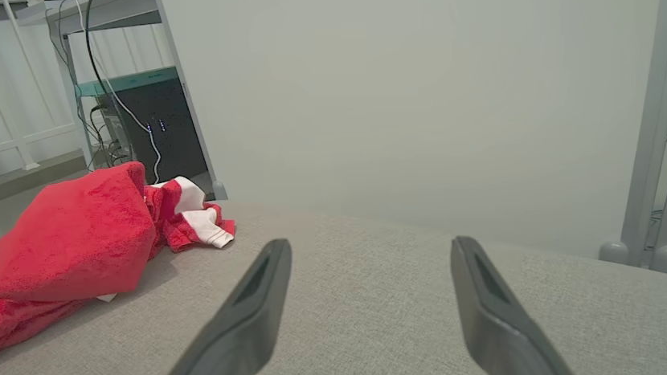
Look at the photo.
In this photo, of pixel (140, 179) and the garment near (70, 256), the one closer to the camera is the garment near (70, 256).
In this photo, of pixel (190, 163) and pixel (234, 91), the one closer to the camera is pixel (234, 91).
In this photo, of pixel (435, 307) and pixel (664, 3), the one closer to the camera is pixel (435, 307).
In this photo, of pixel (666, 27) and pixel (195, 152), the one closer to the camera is pixel (666, 27).
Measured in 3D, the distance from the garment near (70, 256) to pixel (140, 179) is 97mm.
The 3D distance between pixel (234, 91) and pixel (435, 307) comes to 776mm.
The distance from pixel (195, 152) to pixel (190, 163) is 65mm.
